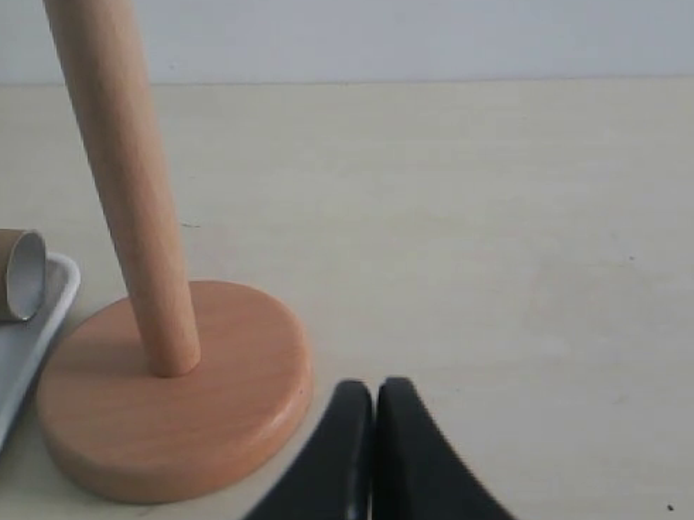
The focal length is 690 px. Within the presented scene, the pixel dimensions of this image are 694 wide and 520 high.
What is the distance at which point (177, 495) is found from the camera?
0.994 ft

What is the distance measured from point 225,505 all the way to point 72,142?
1.265ft

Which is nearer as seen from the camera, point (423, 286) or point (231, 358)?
point (231, 358)

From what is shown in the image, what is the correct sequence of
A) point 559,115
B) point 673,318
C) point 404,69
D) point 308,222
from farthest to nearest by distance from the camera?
point 404,69 > point 559,115 > point 308,222 > point 673,318

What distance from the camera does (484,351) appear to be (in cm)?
36.7

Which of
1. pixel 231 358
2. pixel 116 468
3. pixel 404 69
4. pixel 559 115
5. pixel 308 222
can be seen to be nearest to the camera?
pixel 116 468

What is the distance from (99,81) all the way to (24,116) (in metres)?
0.446

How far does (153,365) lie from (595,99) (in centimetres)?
46.4

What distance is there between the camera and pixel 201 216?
0.483 m

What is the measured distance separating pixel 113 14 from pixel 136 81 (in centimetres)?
2.5

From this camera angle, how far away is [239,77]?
2.180 ft

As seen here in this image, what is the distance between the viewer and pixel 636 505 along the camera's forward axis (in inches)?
11.45

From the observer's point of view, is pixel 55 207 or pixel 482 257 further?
pixel 55 207

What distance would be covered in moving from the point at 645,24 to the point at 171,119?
0.432 metres

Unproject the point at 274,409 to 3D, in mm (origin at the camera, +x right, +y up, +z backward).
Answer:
(-32, -67, -316)

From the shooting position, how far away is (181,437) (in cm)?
30.5

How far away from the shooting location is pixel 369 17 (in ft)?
2.047

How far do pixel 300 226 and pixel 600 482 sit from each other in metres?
0.249

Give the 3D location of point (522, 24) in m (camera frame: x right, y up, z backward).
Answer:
(0.159, 0.214, -0.622)

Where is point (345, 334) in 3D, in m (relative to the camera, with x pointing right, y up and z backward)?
(-0.001, -0.041, -0.383)

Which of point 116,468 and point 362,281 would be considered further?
point 362,281

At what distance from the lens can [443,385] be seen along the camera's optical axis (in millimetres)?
349

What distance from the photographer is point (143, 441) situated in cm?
30.4
